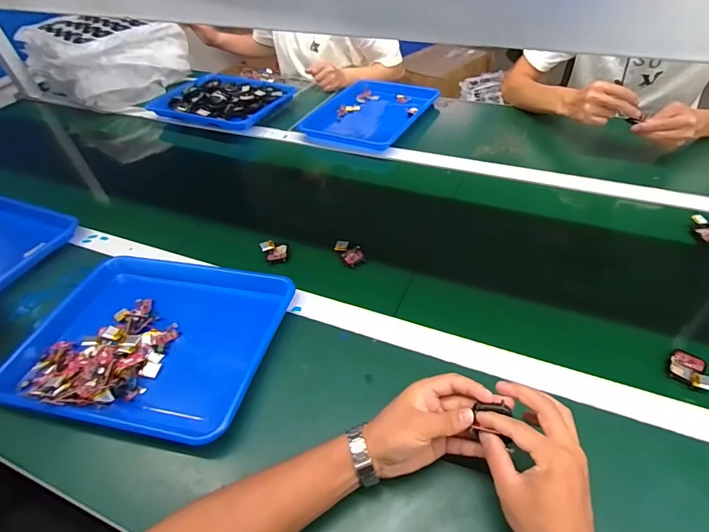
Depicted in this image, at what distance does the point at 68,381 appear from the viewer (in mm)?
547

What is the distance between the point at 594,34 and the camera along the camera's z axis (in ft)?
0.906

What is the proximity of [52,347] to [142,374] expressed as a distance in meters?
0.149

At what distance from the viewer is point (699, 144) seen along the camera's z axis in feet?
2.768

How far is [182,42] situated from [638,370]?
4.412ft

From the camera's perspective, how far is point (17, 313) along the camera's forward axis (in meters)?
0.666

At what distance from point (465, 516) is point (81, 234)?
78.0cm

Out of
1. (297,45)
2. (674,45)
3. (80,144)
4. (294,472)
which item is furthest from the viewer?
(80,144)

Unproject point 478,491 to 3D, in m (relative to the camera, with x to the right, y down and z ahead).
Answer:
(0.128, 0.231, 0.407)

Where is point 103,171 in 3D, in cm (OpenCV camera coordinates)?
(-82.7, -31.6, 146.0)

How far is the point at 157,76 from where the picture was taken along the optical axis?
1185 millimetres

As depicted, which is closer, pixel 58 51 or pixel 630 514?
pixel 630 514

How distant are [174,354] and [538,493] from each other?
1.546ft

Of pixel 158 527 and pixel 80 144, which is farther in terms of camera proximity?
pixel 80 144

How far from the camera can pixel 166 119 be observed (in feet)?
3.549

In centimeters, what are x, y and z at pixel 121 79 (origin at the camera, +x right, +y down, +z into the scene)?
(-60.1, -48.9, 114.1)

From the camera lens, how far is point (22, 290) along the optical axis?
2.280 feet

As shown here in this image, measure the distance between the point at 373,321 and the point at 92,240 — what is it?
0.518 m

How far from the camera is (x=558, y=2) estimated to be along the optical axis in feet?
0.895

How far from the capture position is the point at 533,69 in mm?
937

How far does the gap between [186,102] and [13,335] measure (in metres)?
0.669

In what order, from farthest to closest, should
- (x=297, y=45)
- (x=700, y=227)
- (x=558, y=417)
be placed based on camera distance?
(x=297, y=45) > (x=700, y=227) > (x=558, y=417)
